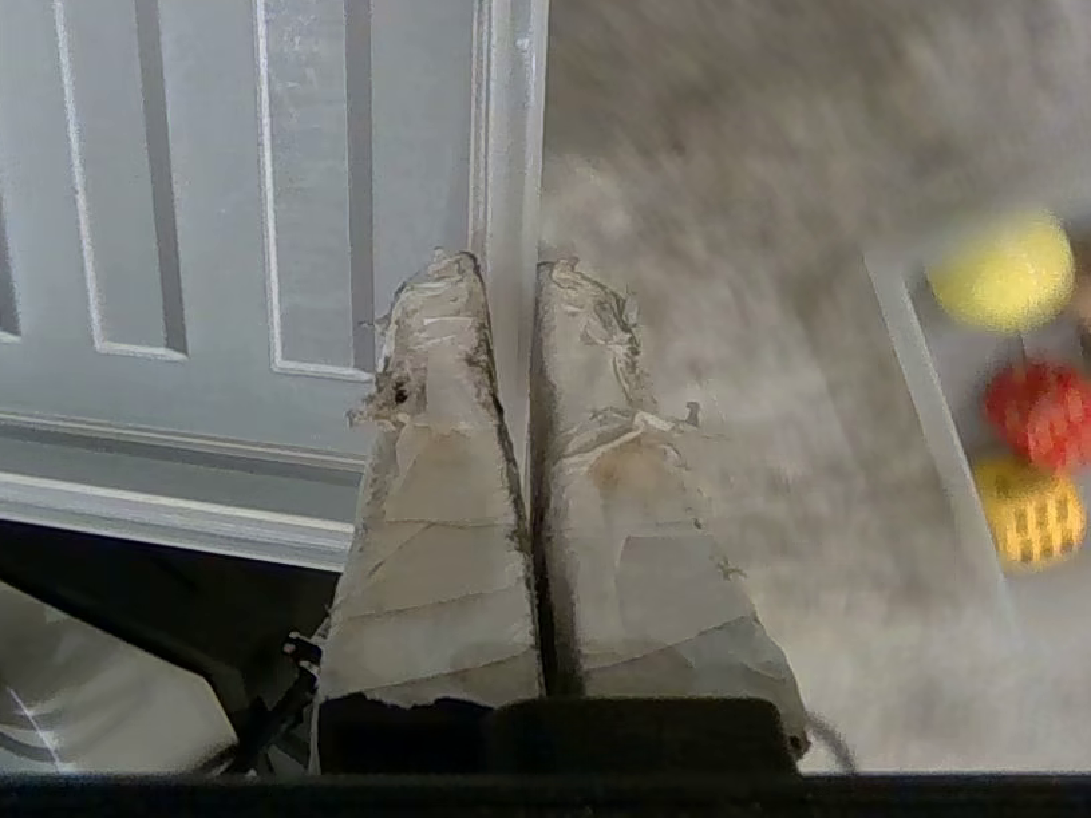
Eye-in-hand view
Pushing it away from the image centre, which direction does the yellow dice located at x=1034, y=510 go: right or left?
right
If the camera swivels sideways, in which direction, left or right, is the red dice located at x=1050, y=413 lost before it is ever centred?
left
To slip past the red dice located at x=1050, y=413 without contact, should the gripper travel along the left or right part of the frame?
left
